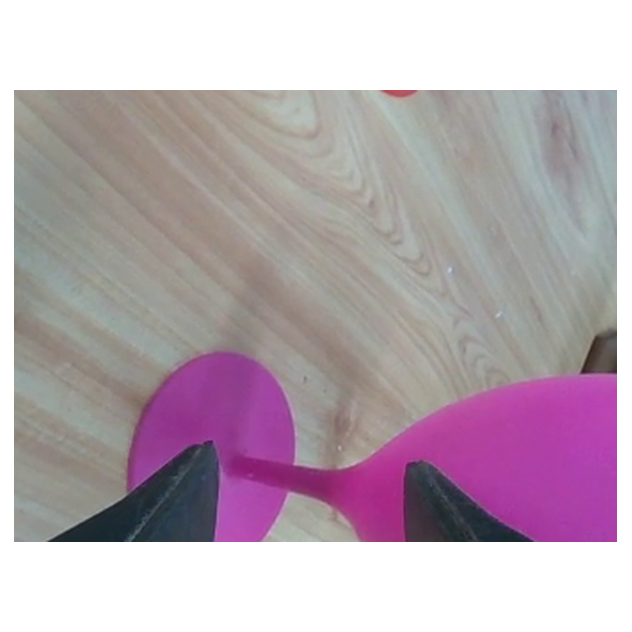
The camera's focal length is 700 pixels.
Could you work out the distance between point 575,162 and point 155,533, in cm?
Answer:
46.9
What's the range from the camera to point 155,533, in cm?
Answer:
9.4
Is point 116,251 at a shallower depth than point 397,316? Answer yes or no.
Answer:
Yes
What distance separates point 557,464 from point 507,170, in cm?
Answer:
30.1
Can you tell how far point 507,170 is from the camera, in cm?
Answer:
40.7
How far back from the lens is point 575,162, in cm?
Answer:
49.4
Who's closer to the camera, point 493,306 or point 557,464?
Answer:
point 557,464
